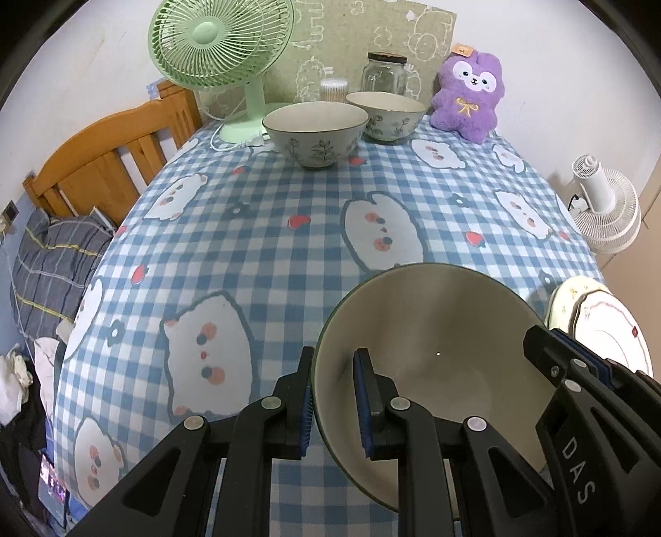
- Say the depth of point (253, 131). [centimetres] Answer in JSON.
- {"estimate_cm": 35.0}
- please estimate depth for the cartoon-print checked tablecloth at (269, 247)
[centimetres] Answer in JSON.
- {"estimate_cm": 22.8}
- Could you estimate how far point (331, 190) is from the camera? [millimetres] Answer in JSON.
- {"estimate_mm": 274}
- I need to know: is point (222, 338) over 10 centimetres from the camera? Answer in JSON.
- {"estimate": true}
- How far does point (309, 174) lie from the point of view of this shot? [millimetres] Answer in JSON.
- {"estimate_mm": 293}
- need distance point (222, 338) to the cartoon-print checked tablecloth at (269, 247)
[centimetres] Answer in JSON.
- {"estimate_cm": 9.4}
